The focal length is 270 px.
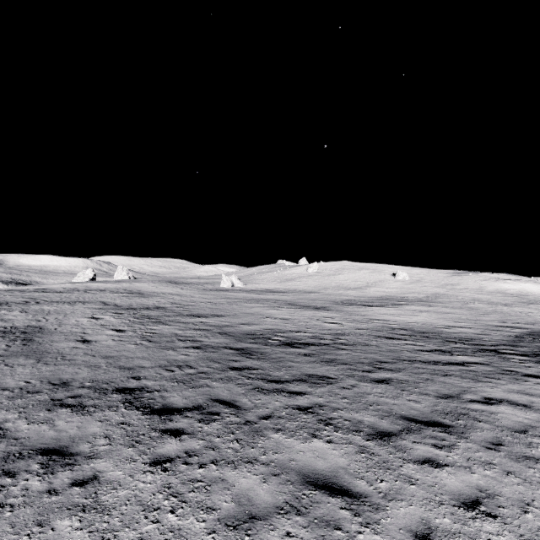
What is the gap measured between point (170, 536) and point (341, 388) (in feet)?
22.9

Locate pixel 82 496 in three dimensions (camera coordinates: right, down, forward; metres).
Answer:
(-3.19, 3.85, 4.59)

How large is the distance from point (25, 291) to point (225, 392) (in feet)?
142

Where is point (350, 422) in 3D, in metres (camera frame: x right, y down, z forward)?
(2.20, 4.16, 7.38)

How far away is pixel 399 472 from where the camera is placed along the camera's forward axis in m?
5.52

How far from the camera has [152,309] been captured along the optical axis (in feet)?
92.2

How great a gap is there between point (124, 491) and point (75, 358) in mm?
9098

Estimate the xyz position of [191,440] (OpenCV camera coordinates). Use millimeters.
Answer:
(-1819, 3963, 6293)

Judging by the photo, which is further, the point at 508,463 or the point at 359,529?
the point at 508,463

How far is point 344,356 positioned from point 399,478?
8571 millimetres

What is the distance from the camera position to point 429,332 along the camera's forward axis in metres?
21.9

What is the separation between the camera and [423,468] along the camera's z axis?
5648 mm

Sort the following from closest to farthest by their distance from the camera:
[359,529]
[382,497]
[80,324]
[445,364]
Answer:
[359,529]
[382,497]
[445,364]
[80,324]

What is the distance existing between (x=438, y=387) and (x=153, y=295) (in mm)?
38668

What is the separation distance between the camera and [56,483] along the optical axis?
4.83m

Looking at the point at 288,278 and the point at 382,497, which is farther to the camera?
the point at 288,278

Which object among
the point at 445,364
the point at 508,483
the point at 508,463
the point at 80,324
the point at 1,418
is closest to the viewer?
the point at 508,483

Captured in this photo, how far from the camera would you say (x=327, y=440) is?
21.4 ft

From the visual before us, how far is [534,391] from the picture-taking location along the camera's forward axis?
10203 millimetres

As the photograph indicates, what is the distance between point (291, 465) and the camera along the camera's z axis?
558 cm

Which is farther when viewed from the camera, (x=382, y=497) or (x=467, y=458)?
(x=467, y=458)

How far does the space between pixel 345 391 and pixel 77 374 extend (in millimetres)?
9751

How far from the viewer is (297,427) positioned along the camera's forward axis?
702 centimetres
